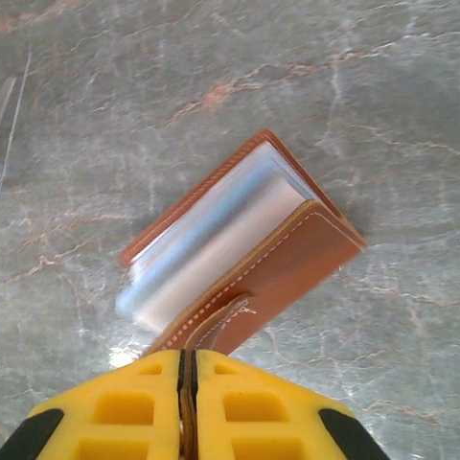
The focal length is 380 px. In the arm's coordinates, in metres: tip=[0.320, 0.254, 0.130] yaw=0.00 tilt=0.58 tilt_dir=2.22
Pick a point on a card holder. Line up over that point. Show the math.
Card holder: at (203, 326)
Spot straight below the gripper: (268, 292)
Error right in the image ≈ -0.008 m
Error up in the image ≈ 0.001 m
Image right, in the arm's axes = (cos(yaw), sin(yaw)) = (cos(0.00), sin(0.00)) = (1.000, 0.000)
Image up, in the arm's axes = (-sin(yaw), cos(yaw)) = (0.000, 1.000)
Move = error right × image right + error up × image up = -0.008 × (1.000, 0.000) + 0.001 × (0.000, 1.000) = (-0.008, 0.001) m
Goal = tip + move = (0.320, 0.254) + (-0.008, 0.001) = (0.312, 0.255) m
Length of the move = √((-0.008)² + 0.001²) = 0.008 m
Lined up to begin with (within 0.02 m)? 0.008 < 0.02, so yes
